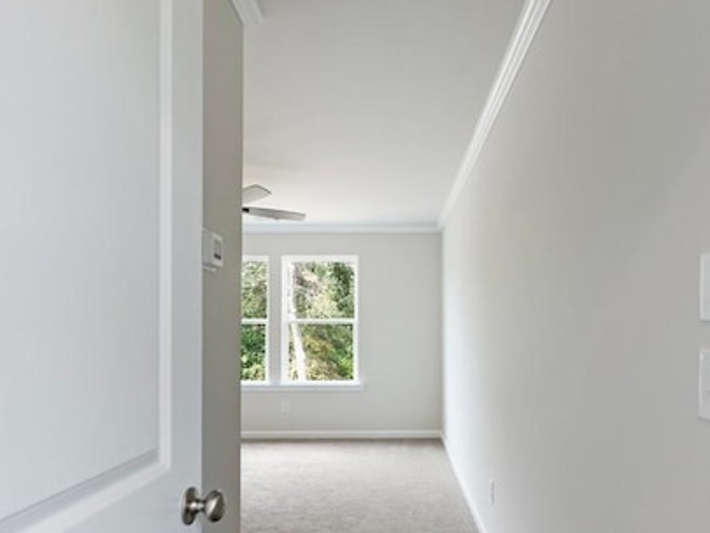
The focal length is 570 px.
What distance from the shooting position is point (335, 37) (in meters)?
2.25

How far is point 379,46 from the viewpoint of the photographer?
7.55 feet

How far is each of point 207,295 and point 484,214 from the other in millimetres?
2087

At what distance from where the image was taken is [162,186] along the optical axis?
943 mm

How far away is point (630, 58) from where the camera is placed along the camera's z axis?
46.8 inches

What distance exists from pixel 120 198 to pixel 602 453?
115cm

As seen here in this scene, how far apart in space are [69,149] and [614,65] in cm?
111

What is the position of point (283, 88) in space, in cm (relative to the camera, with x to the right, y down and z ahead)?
(-31, -80, 273)

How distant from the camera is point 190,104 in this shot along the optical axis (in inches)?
42.2

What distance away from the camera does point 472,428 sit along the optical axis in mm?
3717

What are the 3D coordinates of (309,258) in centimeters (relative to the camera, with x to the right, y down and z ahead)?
(-48, -6, 636)

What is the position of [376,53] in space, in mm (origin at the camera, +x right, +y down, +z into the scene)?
(94, -831, 2360)

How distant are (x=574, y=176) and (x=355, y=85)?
1.39 m

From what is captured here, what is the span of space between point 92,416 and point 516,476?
77.9 inches

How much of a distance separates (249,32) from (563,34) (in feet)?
3.78

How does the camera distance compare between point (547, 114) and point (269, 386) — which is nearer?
point (547, 114)

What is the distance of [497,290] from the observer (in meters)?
2.86

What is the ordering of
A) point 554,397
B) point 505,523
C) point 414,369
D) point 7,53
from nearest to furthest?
point 7,53
point 554,397
point 505,523
point 414,369

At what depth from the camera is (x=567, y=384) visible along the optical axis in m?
1.58

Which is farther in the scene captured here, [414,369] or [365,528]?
[414,369]

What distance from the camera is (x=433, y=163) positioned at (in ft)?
12.8

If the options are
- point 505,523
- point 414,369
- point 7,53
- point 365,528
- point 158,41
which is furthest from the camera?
point 414,369
